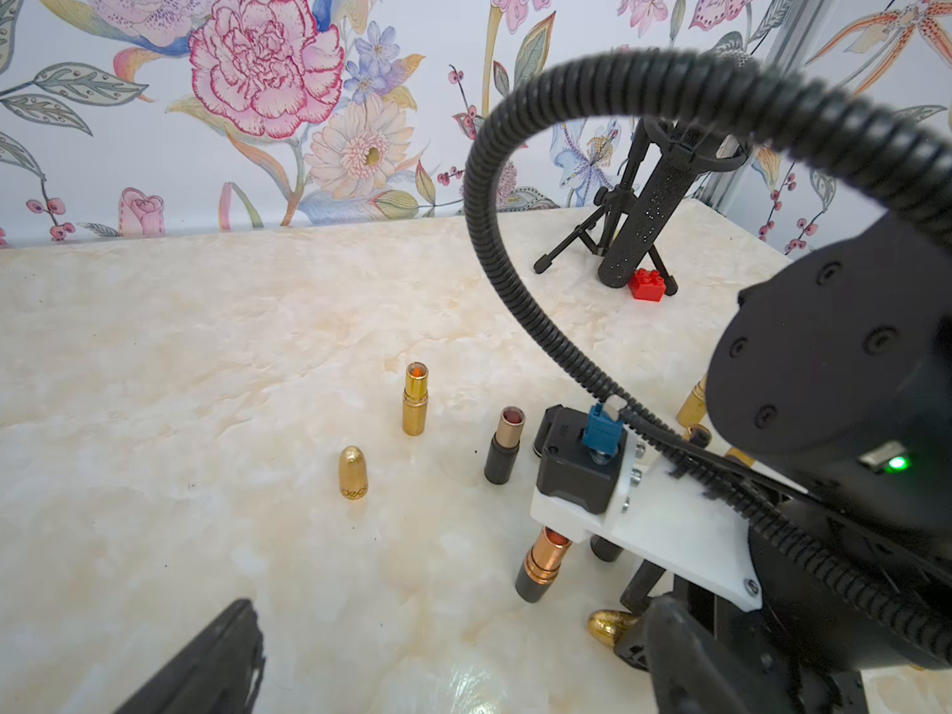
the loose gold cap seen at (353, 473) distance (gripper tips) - 8.0 in.
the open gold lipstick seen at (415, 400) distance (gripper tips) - 9.0 in.
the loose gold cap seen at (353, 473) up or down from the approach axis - Down.
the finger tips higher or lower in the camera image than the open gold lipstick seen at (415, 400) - Lower.
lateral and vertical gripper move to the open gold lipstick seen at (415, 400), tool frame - Left: 1.1 in, down: 2.8 in.
